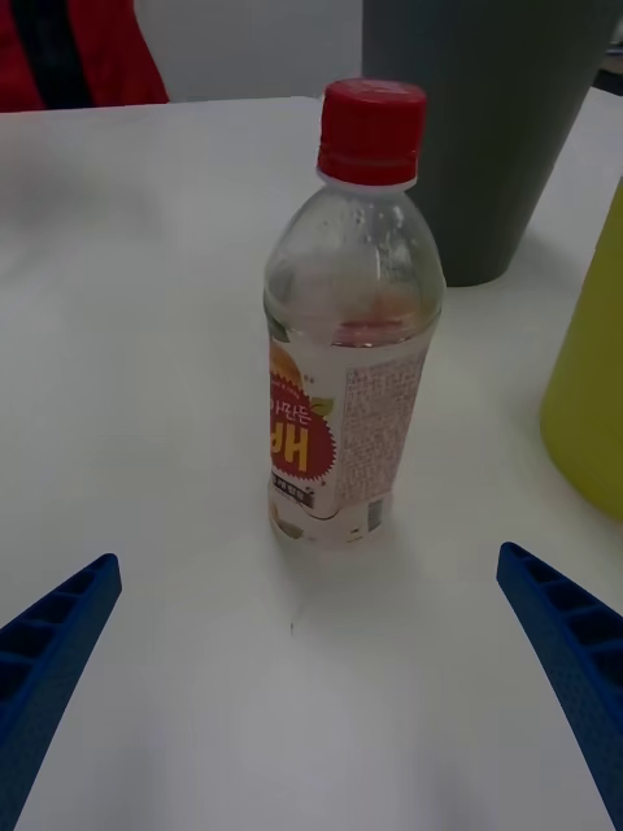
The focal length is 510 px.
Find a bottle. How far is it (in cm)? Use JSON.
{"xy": [353, 301], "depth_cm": 16.4}
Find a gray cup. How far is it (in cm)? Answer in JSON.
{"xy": [500, 99], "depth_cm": 35.6}
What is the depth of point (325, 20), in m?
1.27
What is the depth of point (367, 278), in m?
0.16
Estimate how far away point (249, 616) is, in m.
0.24
